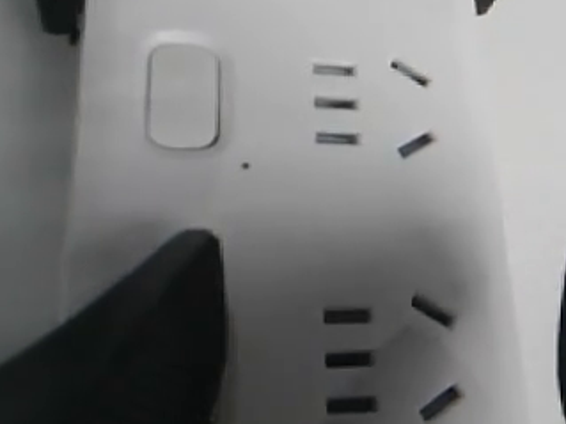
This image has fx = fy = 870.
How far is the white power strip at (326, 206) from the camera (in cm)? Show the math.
True size ≈ 6.2 cm
Endpoints: (69, 241), (493, 185)
Apparent size = √((493 − 69)² + (241 − 185)²) = 428 px
Distance from the camera = focal length × true size / apparent size = 870 × 6.2 / 428 = 12.6 cm
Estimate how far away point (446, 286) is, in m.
0.128
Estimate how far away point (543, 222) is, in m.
0.172
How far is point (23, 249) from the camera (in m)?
0.141
